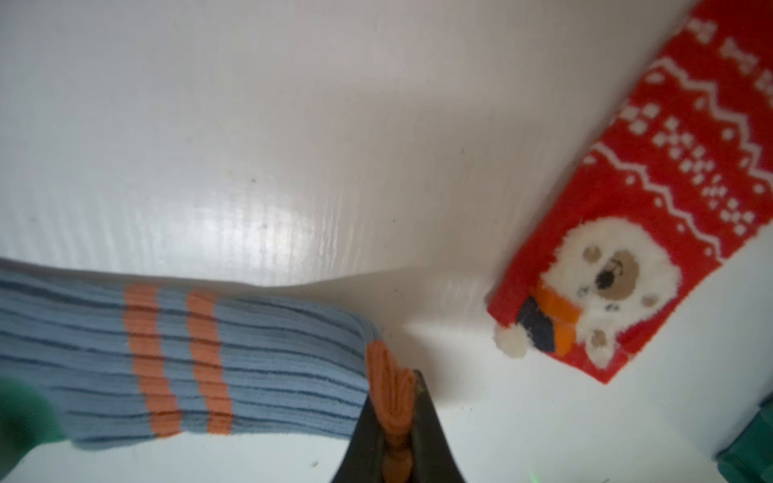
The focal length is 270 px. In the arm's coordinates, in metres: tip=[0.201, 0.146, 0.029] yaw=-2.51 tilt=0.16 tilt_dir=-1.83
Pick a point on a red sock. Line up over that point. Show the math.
Red sock: pixel (666, 200)
Going straight down, the gripper lands at: (381, 342)
Gap right in the image: about 0.100 m
Gap up in the image: about 0.059 m
Image right, in the arm's axes = (cos(yaw), sin(yaw)) = (cos(-2.51), sin(-2.51)) = (-0.807, -0.590)
Image up, in the arm's axes = (-sin(yaw), cos(yaw)) = (0.590, -0.807)
Move = gap right * image right + gap up * image up = 0.100 * (-0.807, -0.590) + 0.059 * (0.590, -0.807) = (-0.046, -0.107) m
Target = tip + move = (0.201, 0.146) + (-0.046, -0.107) = (0.155, 0.039) m
Distance to move = sqrt((-0.046)^2 + (-0.107)^2) = 0.116 m
Lined up before moving (within 0.02 m)? 0.116 >= 0.02, so no
